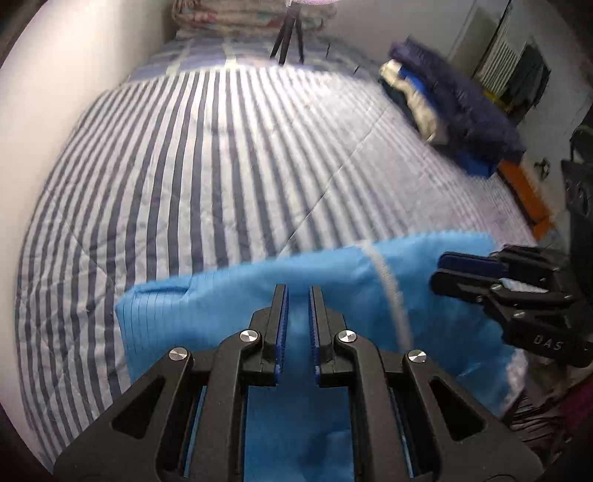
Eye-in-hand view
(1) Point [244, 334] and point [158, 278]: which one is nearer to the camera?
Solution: Point [244, 334].
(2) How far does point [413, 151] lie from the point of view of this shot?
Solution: 35.3 cm.
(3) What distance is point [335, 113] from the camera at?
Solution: 36.1 cm.
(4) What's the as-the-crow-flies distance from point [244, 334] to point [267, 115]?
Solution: 32.7 cm.
